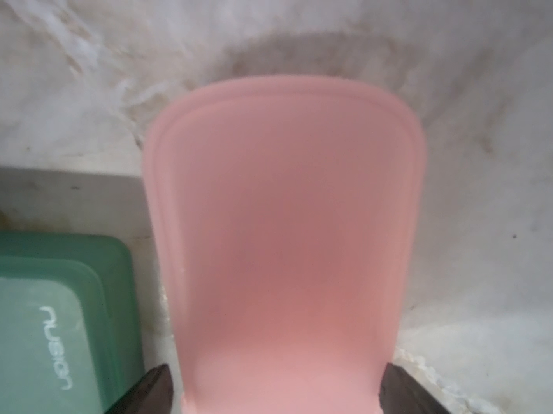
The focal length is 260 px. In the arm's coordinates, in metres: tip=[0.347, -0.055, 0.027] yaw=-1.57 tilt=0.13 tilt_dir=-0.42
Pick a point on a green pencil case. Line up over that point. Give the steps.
Green pencil case: at (11, 323)
Where the gripper would land: (277, 346)
Error right in the image ≈ -0.073 m
Error up in the image ≈ 0.034 m
Image right, in the arm's axes = (cos(yaw), sin(yaw)) = (cos(-1.57), sin(-1.57)) = (0.001, -1.000)
Image up, in the arm's axes = (-sin(yaw), cos(yaw)) = (1.000, 0.001)
Move = error right × image right + error up × image up = -0.073 × (0.001, -1.000) + 0.034 × (1.000, 0.001) = (0.034, 0.073) m
Goal = tip + move = (0.347, -0.055) + (0.034, 0.073) = (0.381, 0.018) m
Distance to move = √(0.034² + 0.073²) = 0.081 m
Lined up before the move (within 0.02 m)? 0.081 ≥ 0.02, so no
